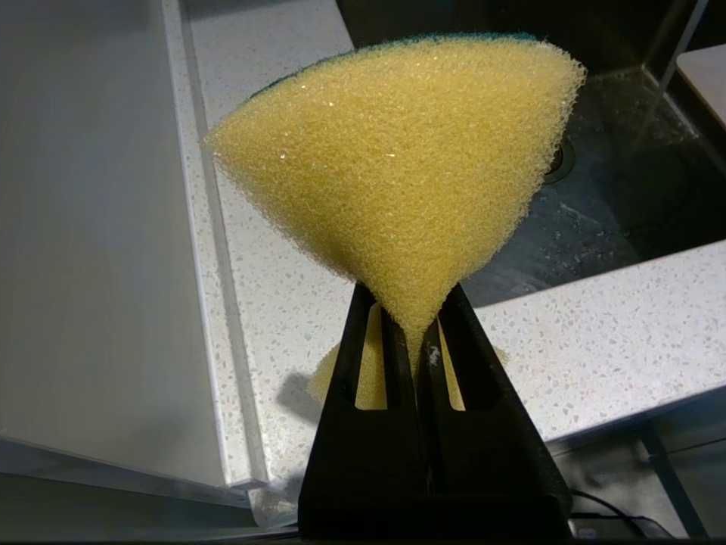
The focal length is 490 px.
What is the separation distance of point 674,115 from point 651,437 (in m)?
0.704

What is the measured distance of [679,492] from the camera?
39.43 inches

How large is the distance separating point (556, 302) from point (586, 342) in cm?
3.7

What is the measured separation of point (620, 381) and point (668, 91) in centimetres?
56.5

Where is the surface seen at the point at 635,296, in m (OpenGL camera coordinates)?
(0.203, -0.018, -0.362)

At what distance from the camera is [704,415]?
2.835ft

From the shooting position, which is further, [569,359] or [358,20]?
[358,20]

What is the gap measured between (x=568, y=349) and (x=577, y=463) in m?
0.911

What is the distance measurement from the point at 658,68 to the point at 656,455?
805mm

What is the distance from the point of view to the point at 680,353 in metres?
0.341

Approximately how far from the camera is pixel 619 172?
0.686 meters

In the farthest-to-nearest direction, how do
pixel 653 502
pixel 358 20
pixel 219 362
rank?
pixel 653 502
pixel 358 20
pixel 219 362

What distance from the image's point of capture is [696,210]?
0.658 metres

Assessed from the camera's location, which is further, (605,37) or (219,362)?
(605,37)

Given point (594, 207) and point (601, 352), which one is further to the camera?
point (594, 207)

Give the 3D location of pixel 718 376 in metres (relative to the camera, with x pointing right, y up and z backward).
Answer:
(0.245, -0.072, -0.333)

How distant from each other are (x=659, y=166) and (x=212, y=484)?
69.8 centimetres

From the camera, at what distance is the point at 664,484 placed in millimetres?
1053

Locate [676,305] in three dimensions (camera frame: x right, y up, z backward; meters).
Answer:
(0.232, -0.024, -0.358)

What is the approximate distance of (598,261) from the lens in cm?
63.4

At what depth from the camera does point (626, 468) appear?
108.9 centimetres

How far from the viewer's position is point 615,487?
1072 millimetres

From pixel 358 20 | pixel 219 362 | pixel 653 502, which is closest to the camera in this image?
pixel 219 362
